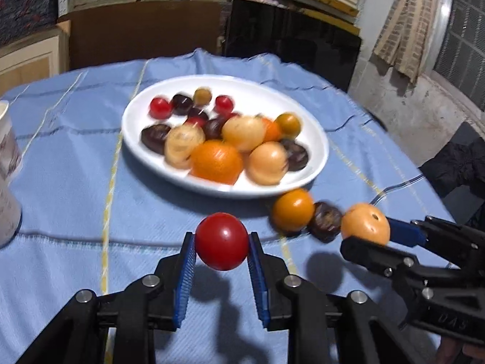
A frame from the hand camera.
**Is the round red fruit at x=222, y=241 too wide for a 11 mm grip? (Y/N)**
Y

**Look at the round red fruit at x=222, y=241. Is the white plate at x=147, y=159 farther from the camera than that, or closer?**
farther

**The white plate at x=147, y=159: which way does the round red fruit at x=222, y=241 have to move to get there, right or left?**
left

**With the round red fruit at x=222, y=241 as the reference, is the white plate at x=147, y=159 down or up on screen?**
up

